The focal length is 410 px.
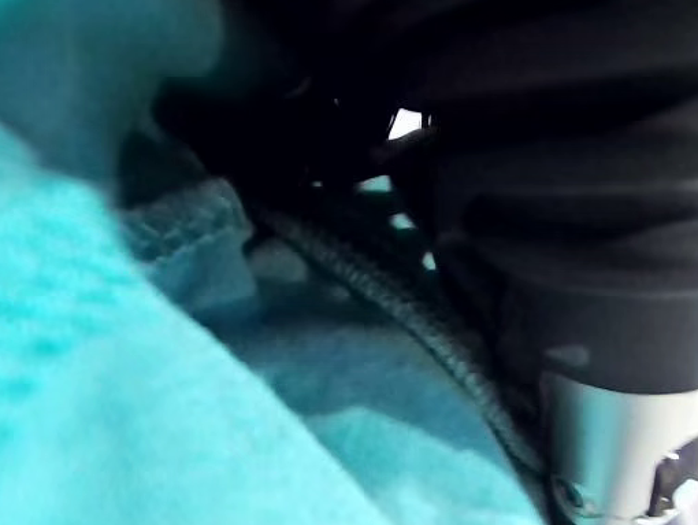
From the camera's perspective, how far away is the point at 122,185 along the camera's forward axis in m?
0.069

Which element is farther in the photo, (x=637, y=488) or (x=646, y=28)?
(x=637, y=488)

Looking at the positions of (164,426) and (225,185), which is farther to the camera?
(225,185)

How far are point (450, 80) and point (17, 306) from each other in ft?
0.187

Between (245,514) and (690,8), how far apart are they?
0.215ft

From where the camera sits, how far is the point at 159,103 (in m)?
0.071

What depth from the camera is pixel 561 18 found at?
1.80 inches

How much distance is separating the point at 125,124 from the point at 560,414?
85 mm

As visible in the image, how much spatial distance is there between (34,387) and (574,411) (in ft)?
0.239

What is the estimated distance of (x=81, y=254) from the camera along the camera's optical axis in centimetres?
4.9

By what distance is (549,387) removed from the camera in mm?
66

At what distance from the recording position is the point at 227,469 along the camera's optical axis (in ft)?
0.142

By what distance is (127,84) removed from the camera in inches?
2.54

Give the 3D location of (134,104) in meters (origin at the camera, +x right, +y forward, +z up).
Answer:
(-0.033, 0.068, 0.024)

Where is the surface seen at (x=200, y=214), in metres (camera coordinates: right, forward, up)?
(-0.026, 0.074, 0.008)

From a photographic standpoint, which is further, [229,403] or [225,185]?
[225,185]

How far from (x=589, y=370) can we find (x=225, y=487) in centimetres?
5.3

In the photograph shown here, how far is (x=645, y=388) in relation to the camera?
0.058m

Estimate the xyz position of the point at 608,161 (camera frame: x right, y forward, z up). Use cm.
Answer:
(3.1, 4.9, 1.2)

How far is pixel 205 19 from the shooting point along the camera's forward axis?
0.064m
